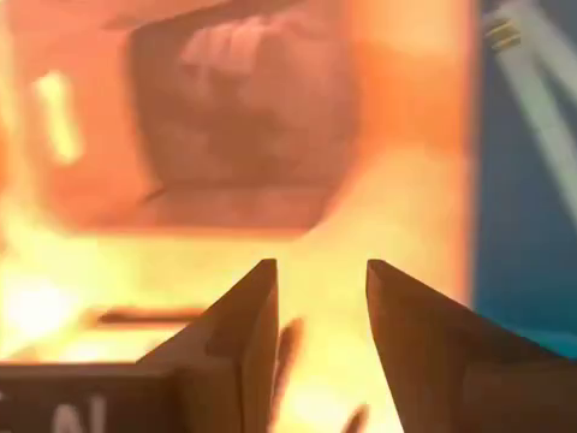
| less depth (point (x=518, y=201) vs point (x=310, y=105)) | point (x=518, y=201) |
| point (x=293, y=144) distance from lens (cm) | 26 |
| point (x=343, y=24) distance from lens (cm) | 23 |
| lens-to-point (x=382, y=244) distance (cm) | 25 |
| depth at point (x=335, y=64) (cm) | 24 |
